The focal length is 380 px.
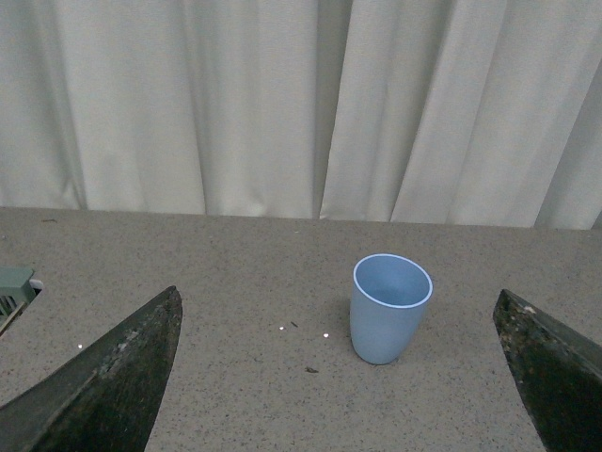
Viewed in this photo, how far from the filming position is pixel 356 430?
35.0 centimetres

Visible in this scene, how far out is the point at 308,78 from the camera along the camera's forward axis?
1.744 feet

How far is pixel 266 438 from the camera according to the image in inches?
13.35

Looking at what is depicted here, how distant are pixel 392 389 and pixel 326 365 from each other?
0.237 feet

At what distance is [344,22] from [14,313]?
55.3 cm

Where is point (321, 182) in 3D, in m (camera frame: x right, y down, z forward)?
(0.034, -0.084, 0.641)

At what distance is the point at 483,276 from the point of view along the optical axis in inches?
21.97

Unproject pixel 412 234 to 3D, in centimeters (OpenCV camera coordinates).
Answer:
(19.0, 0.4, 64.3)

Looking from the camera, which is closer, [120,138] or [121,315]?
[121,315]

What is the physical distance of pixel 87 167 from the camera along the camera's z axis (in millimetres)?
601

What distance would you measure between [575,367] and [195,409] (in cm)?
35.5

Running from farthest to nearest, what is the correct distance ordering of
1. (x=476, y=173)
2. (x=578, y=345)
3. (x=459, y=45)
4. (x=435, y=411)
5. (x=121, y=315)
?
(x=476, y=173)
(x=459, y=45)
(x=121, y=315)
(x=435, y=411)
(x=578, y=345)

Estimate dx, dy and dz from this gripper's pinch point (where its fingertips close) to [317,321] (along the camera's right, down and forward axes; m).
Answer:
(0.011, 0.089, 0.358)

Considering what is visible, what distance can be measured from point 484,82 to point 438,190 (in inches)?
6.87

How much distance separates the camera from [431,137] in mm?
569

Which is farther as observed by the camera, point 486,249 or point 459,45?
point 486,249

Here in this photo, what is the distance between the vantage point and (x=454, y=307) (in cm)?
49.6

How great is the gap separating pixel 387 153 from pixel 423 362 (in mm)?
329

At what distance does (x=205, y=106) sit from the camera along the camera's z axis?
1.837ft

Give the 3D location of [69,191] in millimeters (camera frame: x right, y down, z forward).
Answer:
(-401, -69, 644)

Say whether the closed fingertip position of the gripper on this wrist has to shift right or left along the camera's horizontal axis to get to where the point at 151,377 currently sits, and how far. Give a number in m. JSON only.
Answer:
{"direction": "left", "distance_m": 0.042}

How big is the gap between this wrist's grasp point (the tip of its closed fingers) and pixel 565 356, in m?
0.05

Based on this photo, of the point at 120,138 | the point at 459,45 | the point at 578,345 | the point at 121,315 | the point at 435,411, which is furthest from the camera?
the point at 120,138

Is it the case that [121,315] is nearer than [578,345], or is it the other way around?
[578,345]

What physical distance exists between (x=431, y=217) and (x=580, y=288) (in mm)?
238

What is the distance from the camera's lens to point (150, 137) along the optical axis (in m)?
0.58

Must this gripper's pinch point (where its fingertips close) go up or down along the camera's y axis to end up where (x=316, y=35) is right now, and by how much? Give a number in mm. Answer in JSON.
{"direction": "up", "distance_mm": 286}
